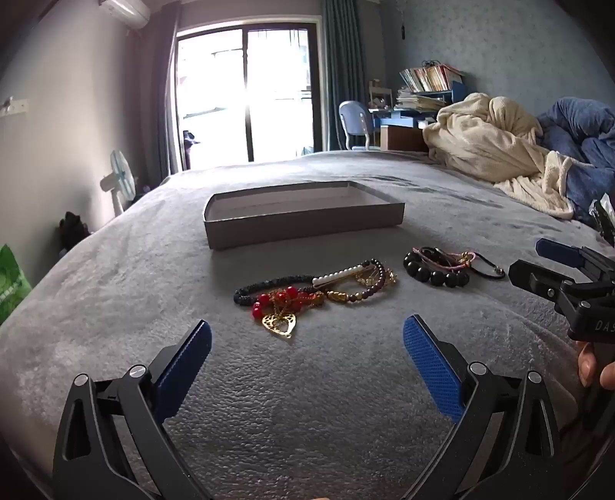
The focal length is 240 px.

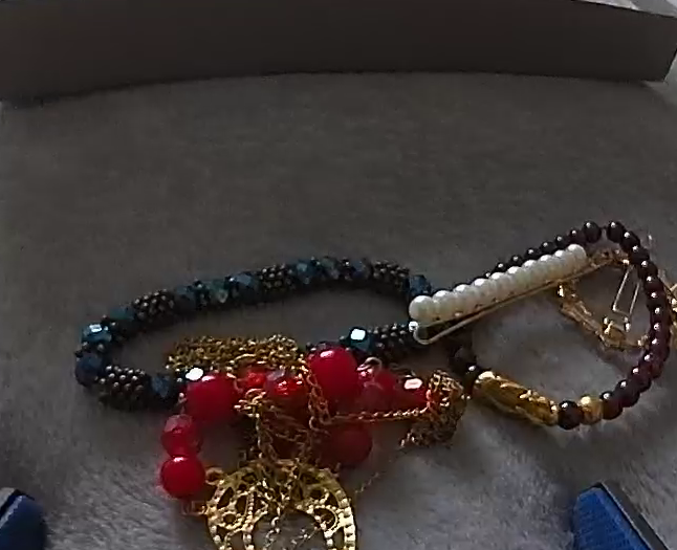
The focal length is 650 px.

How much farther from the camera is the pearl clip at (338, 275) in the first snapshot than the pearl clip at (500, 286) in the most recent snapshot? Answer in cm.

7 centimetres

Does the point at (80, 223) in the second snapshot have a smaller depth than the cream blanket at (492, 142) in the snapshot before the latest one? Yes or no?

Yes

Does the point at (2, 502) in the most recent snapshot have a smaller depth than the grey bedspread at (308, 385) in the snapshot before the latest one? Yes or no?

Yes

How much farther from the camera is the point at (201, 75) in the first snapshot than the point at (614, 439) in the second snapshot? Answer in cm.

199 centimetres

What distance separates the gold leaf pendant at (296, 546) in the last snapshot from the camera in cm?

10 centimetres

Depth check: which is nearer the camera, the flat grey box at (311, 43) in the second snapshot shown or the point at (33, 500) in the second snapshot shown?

The point at (33, 500) in the second snapshot shown

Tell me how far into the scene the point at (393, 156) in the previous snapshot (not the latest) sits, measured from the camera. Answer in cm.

117 centimetres

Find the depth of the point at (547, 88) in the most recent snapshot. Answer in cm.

24 centimetres

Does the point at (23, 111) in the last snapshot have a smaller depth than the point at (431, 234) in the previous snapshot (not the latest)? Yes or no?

Yes

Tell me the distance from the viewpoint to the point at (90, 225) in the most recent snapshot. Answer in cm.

15 centimetres

